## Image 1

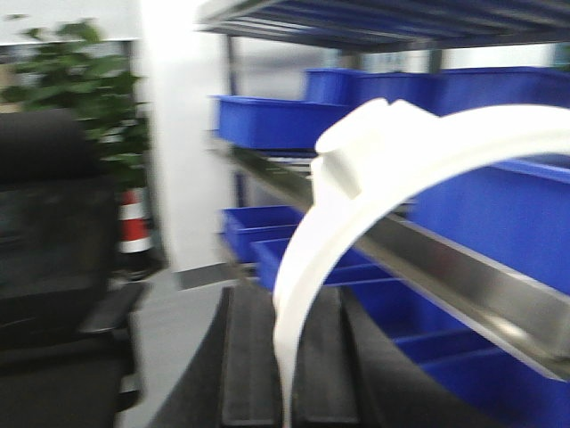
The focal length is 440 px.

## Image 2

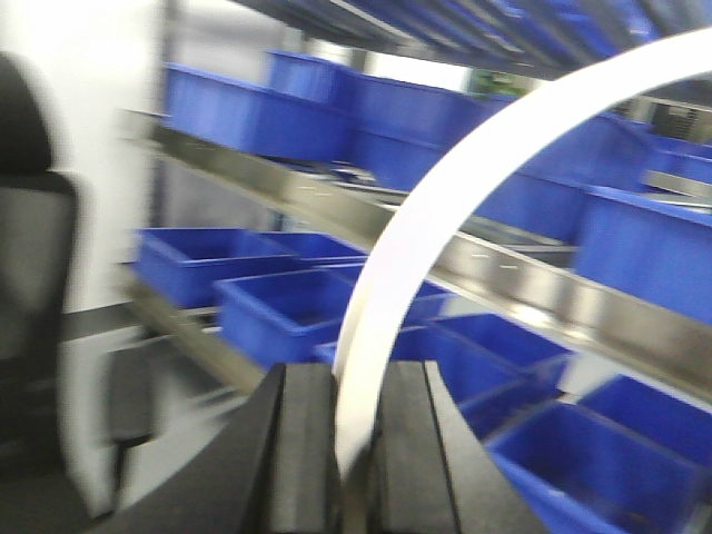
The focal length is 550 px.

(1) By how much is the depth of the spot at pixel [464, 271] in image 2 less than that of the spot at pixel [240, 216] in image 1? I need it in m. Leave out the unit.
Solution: 1.36
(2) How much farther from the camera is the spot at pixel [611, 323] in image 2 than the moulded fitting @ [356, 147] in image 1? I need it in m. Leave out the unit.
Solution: 0.79
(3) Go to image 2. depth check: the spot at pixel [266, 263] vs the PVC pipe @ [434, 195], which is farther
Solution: spot at pixel [266, 263]
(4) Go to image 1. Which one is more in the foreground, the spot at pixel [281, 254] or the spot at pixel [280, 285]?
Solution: spot at pixel [280, 285]
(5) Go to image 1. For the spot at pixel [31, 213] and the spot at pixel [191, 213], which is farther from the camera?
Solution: spot at pixel [191, 213]
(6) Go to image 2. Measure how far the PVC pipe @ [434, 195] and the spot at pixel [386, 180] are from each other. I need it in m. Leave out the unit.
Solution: 1.52
